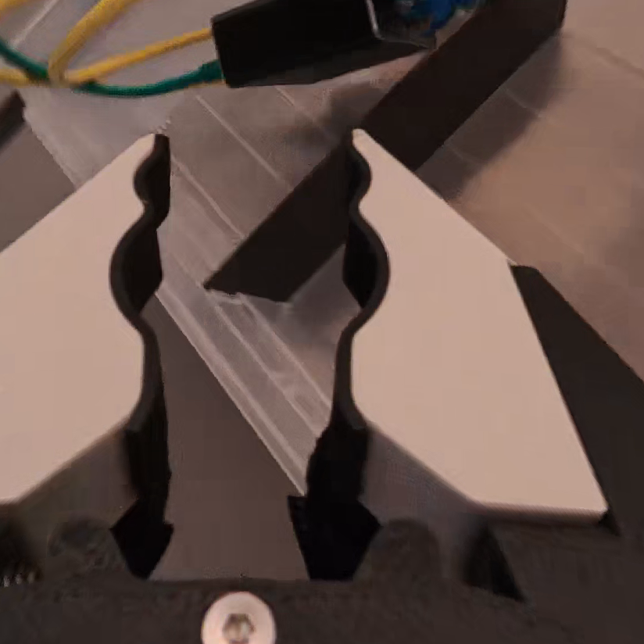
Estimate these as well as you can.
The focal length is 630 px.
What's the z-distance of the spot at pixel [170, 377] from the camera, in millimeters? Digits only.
326
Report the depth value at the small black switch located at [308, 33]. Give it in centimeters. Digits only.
20.6
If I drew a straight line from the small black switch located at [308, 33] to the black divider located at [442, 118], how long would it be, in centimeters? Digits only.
8.6
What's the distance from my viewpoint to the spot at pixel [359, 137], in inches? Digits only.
5.1
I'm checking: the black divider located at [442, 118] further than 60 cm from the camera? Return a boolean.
False
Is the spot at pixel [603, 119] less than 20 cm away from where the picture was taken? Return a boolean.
False
